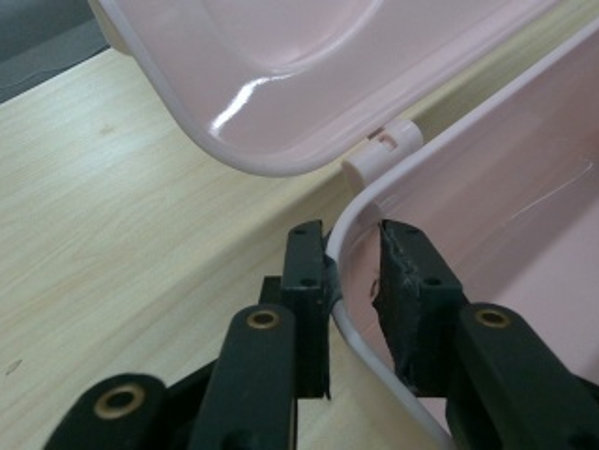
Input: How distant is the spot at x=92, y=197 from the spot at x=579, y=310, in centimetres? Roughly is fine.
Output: 29cm
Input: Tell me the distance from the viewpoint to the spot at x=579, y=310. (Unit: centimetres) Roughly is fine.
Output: 19cm
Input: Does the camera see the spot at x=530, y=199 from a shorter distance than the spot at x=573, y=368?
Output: no
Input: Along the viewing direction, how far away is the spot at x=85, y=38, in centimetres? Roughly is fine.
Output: 140cm
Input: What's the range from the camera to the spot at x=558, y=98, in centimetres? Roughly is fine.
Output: 15cm
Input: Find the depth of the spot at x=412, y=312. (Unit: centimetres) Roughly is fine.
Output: 8cm
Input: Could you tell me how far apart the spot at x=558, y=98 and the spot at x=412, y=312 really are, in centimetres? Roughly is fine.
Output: 13cm
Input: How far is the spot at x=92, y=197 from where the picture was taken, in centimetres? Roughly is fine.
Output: 27cm
